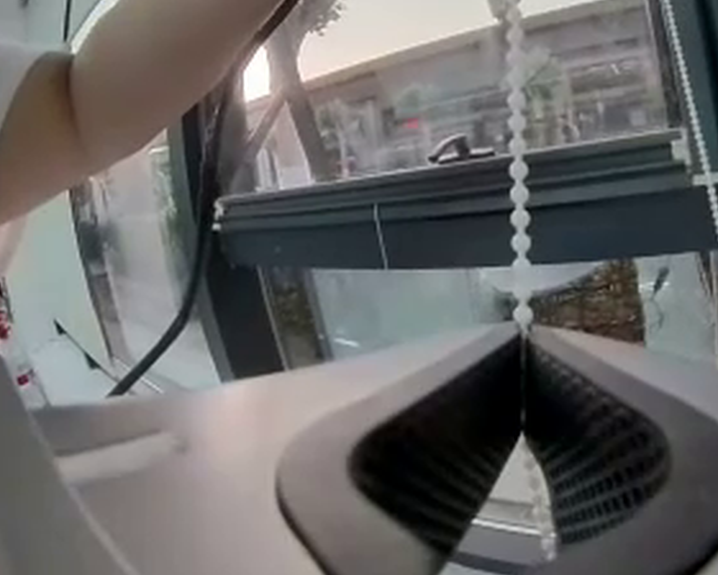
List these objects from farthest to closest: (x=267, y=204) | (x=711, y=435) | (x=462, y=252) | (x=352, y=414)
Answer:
(x=267, y=204)
(x=462, y=252)
(x=352, y=414)
(x=711, y=435)

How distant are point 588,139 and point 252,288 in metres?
0.74

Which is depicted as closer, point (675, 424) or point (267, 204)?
point (675, 424)

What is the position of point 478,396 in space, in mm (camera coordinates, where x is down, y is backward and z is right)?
(27, -94, 26)

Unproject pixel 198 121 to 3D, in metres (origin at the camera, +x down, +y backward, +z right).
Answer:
(-0.296, -0.763, -0.334)

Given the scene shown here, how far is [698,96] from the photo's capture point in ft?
0.72

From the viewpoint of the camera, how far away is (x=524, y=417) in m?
0.11

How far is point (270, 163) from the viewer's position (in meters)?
0.77

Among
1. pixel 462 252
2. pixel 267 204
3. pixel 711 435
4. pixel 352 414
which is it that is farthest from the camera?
pixel 267 204

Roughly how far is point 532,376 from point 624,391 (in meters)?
0.03

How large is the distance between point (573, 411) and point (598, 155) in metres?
0.35

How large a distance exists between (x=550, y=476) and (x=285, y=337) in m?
0.88

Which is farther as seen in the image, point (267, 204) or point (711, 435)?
point (267, 204)

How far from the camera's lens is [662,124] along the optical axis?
292 mm

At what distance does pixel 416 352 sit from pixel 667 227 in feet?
1.19

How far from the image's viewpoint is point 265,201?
703 mm

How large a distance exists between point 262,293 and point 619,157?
2.514 ft

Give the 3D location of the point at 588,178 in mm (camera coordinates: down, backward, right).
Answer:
(-102, -340, 230)

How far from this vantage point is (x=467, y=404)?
0.09 meters

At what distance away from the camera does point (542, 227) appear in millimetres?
400

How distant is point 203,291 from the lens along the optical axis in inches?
33.97

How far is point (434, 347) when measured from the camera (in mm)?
101
